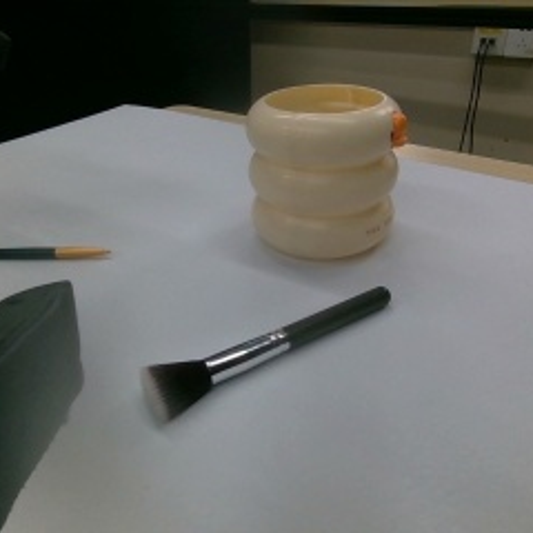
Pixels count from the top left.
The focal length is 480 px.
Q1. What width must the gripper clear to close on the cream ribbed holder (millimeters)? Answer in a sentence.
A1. The width across the cream ribbed holder works out to 96 mm.

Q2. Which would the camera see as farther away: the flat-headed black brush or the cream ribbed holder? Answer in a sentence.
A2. For the flat-headed black brush versus the cream ribbed holder, the deeper object is the cream ribbed holder.

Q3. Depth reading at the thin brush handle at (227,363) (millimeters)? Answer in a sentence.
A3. The camera is separated from the thin brush handle at (227,363) by 236 mm.

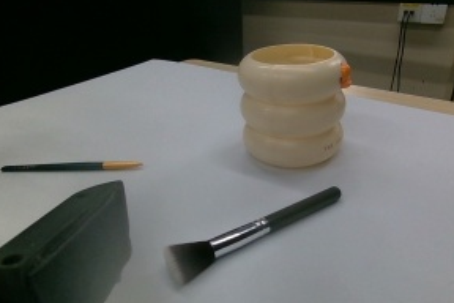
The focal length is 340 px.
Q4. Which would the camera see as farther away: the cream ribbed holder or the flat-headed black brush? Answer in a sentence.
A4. For the cream ribbed holder versus the flat-headed black brush, the deeper object is the cream ribbed holder.

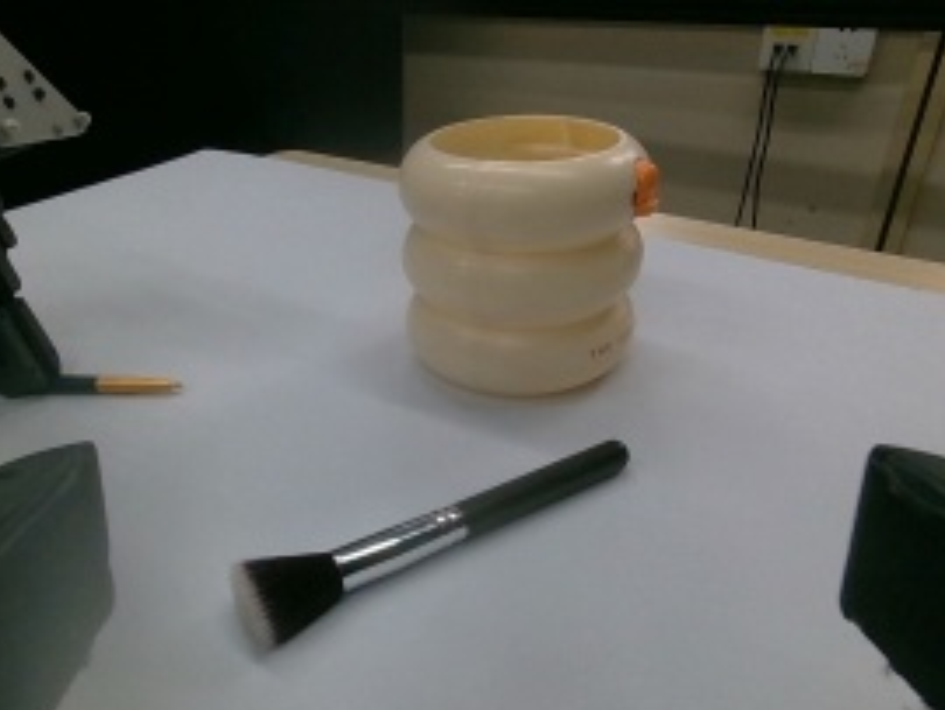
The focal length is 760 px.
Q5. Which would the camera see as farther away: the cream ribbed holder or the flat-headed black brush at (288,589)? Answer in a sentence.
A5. For the cream ribbed holder versus the flat-headed black brush at (288,589), the deeper object is the cream ribbed holder.

